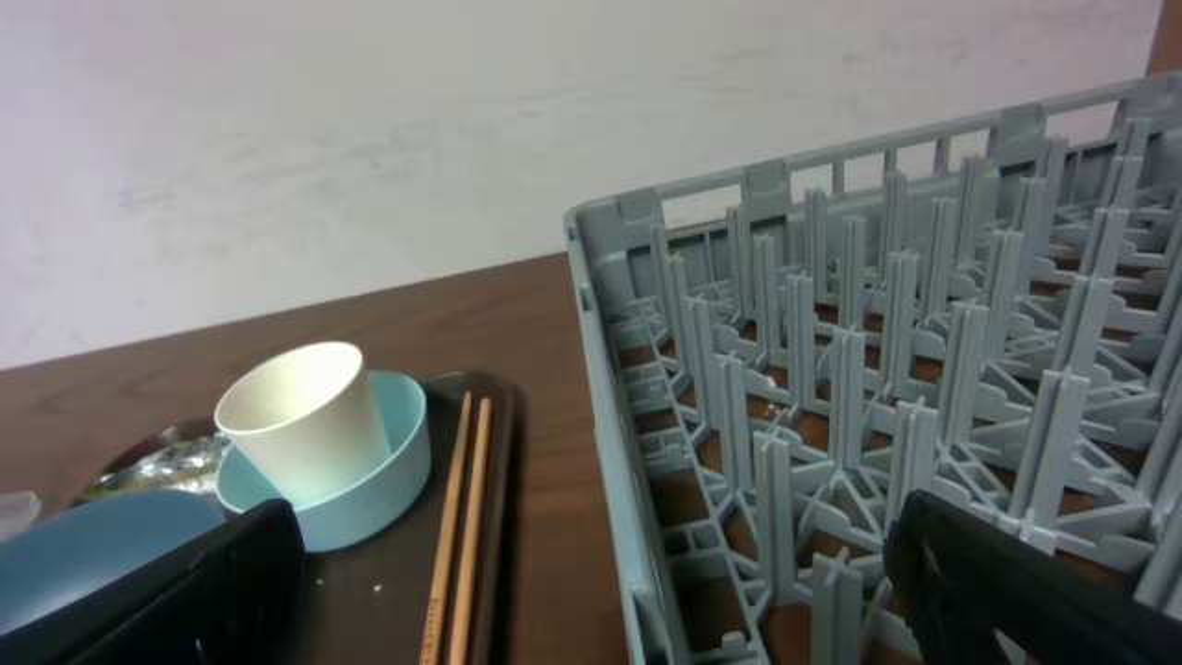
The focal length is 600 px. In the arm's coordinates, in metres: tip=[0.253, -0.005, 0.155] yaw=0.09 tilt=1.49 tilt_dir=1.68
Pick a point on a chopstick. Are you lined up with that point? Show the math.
Chopstick: pixel (436, 606)
Going straight down, the gripper lands: below the image
Offset right in the image ≈ -0.107 m
Offset up in the image ≈ 0.112 m
Image right, in the arm's axes = (cos(yaw), sin(yaw)) = (cos(0.09), sin(0.09)) = (0.996, 0.090)
Image up, in the arm's axes = (-sin(yaw), cos(yaw)) = (-0.090, 0.996)
Move = offset right · image right + offset up · image up = -0.107 · (0.996, 0.090) + 0.112 · (-0.090, 0.996) = (-0.117, 0.102) m
Target = tip + move = (0.253, -0.005) + (-0.117, 0.102) = (0.136, 0.097) m
Length of the move = √((-0.117)² + 0.102²) = 0.155 m
Lined up (within 0.02 m)? 0.155 ≥ 0.02, so no
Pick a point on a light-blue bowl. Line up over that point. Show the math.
Light-blue bowl: pixel (338, 519)
Going straight down, the gripper lands: below the image
Offset right in the image ≈ -0.165 m
Offset up in the image ≈ 0.156 m
Image right, in the arm's axes = (cos(yaw), sin(yaw)) = (cos(0.09), sin(0.09)) = (0.996, 0.090)
Image up, in the arm's axes = (-sin(yaw), cos(yaw)) = (-0.090, 0.996)
Move = offset right · image right + offset up · image up = -0.165 · (0.996, 0.090) + 0.156 · (-0.090, 0.996) = (-0.178, 0.141) m
Target = tip + move = (0.253, -0.005) + (-0.178, 0.141) = (0.075, 0.136) m
Length of the move = √((-0.178)² + 0.141²) = 0.227 m
Lined up before moving (within 0.02 m)? 0.227 ≥ 0.02, so no
